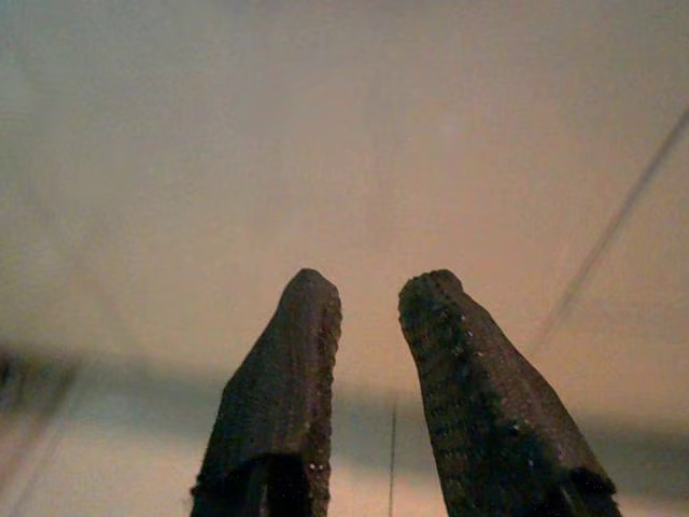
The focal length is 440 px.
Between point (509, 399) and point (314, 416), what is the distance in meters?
0.028

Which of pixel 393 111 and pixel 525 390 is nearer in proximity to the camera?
pixel 525 390

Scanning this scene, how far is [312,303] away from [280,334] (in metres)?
0.012

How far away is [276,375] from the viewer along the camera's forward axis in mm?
65

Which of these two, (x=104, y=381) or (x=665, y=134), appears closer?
(x=665, y=134)

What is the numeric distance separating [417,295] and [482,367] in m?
0.030

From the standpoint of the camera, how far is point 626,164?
327 millimetres

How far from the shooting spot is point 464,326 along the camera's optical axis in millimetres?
75

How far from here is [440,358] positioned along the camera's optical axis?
7.9 cm

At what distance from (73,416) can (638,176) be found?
3.150ft

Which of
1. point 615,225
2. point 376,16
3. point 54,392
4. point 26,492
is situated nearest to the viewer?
point 376,16

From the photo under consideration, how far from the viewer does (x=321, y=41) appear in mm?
291

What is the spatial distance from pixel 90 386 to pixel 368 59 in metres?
0.856

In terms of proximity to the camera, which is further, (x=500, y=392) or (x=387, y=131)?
(x=387, y=131)

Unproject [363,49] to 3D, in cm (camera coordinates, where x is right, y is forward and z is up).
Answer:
(1.4, 29.0, 13.9)

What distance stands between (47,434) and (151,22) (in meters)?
0.814

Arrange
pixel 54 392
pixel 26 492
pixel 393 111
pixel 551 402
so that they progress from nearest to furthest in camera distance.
pixel 551 402 → pixel 393 111 → pixel 26 492 → pixel 54 392

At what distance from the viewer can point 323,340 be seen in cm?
7.7

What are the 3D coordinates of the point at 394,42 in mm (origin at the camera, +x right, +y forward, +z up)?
(34, 284, 141)

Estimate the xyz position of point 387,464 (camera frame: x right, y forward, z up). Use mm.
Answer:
(71, 691, -339)

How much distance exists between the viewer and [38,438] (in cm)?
79.2

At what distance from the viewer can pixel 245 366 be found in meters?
0.070

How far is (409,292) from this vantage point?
0.100 m
